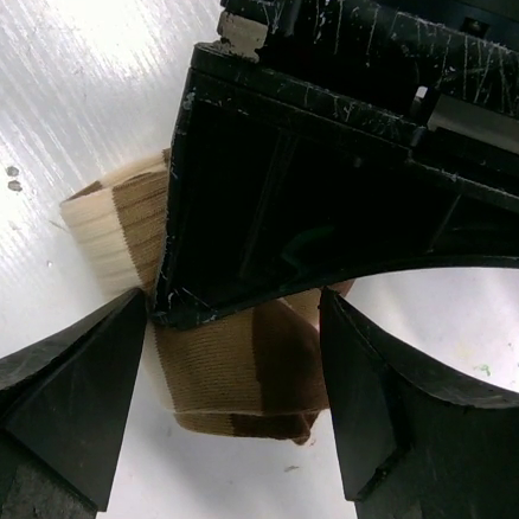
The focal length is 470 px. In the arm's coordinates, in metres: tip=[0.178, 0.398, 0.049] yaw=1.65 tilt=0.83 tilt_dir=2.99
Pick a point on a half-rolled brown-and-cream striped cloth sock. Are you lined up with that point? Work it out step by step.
Half-rolled brown-and-cream striped cloth sock: at (241, 375)
Spot straight below the gripper: (230, 303)
Offset right in the image ≈ 0.001 m
Offset up in the image ≈ -0.020 m
Image right, in the arm's axes = (cos(yaw), sin(yaw)) = (cos(1.65), sin(1.65)) = (-0.079, 0.997)
Image up, in the arm's axes = (-sin(yaw), cos(yaw)) = (-0.997, -0.079)
Move = offset right · image right + offset up · image up = 0.001 · (-0.079, 0.997) + (-0.020) · (-0.997, -0.079) = (0.020, 0.003) m
Goal = tip + move = (0.178, 0.398) + (0.020, 0.003) = (0.198, 0.401) m
Length of the move = √(0.020² + 0.003²) = 0.02022 m
Lined up (within 0.02 m)? 0.02022 ≥ 0.02, so no
